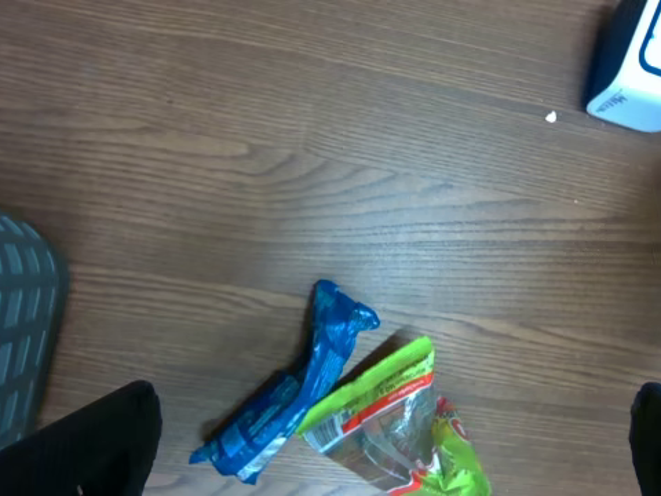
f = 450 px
- Is the target, the blue packet at <251, 438>, left or right of where the fingers are?
- left
- How much further along its pointing direction must the tool tip go to reach the level of the snack bag at <382, 426>, in inches? Round it.
- 7 inches
- For alignment with the snack bag at <382, 426>, how should the TCP move across and up or down in its own frame, in inches? Round it.
- left 0 inches, down 8 inches
